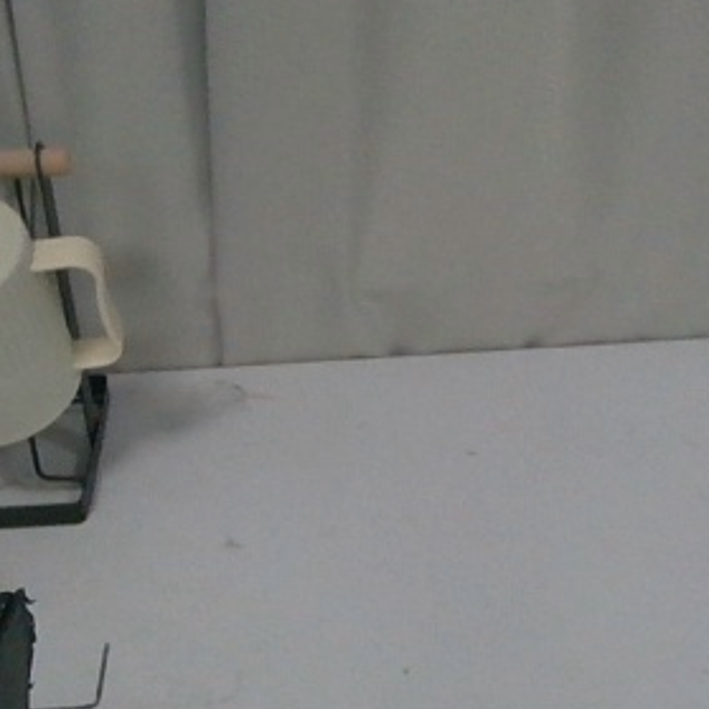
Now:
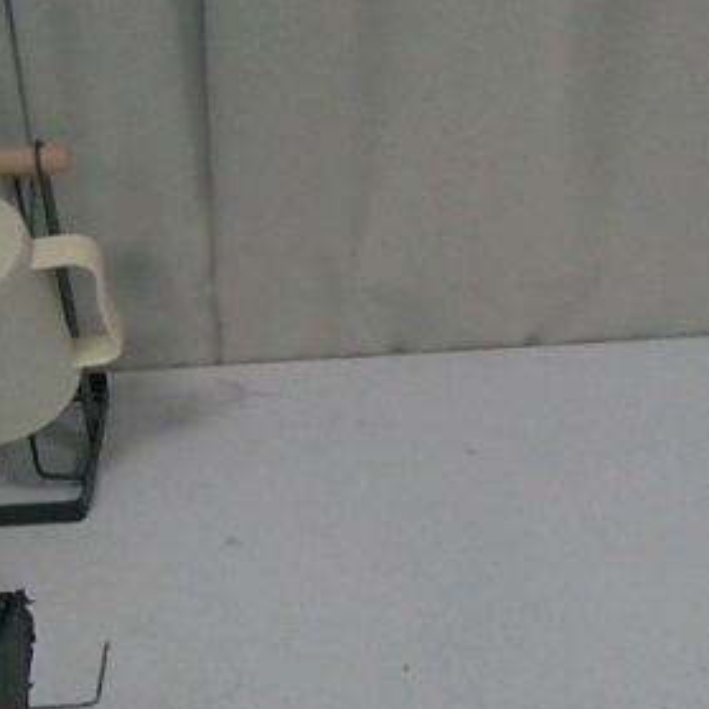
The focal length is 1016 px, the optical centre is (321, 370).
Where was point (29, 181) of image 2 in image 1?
[29, 183]
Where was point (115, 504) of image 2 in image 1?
[116, 506]
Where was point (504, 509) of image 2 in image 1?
[504, 512]
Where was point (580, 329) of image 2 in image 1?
[581, 331]
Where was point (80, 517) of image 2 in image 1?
[80, 519]
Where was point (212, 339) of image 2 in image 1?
[213, 341]
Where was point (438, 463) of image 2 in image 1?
[438, 466]
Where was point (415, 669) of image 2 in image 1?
[415, 672]
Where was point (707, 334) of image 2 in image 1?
[708, 336]
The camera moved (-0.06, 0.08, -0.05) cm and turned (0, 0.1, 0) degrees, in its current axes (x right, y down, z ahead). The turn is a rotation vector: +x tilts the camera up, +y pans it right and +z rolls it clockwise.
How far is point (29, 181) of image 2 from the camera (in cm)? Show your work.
Match in image 1: (29, 183)
Lens distortion: small
Without the rotation = (29, 183) rotated by (0, -0.1, 0) degrees = (27, 183)
Parallax in x = 27 - 29 = -2 px, too small to triangulate
Estimated depth: about 51.0 cm
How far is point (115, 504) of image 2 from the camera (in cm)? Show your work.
Match in image 1: (116, 506)
Lens distortion: small
Without the rotation = (116, 506) rotated by (0, -0.1, 0) degrees = (114, 506)
Parallax in y = 506 - 504 = 2 px, too small to triangulate
Estimated depth: about 54.1 cm
